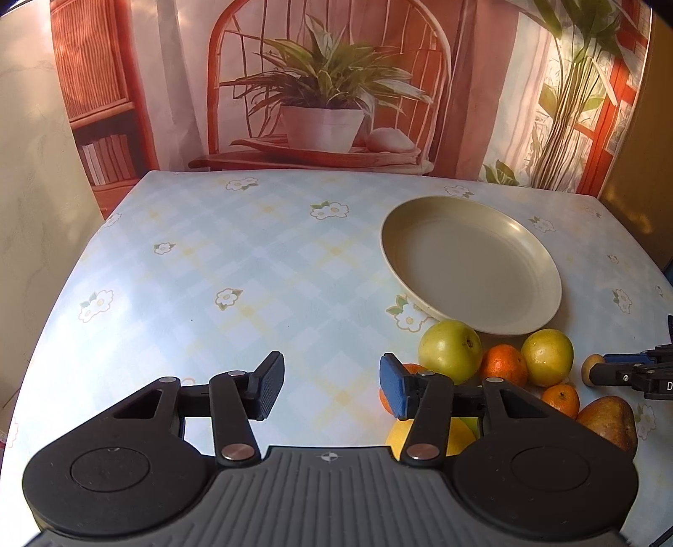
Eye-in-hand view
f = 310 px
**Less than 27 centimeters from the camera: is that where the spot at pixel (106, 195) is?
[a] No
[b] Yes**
a

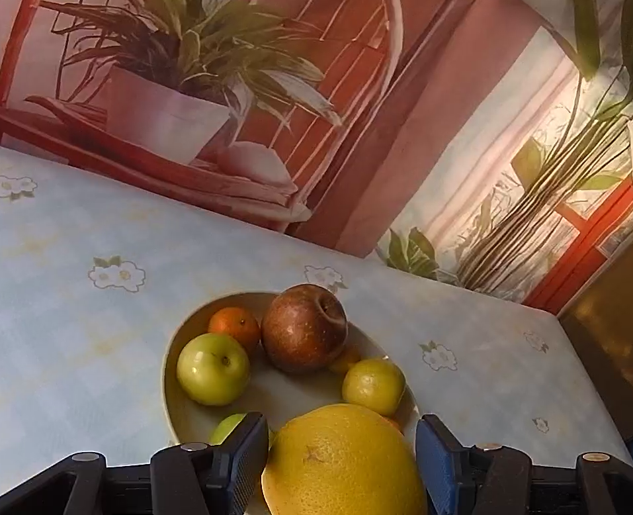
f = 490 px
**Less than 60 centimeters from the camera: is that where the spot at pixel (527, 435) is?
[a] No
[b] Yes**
b

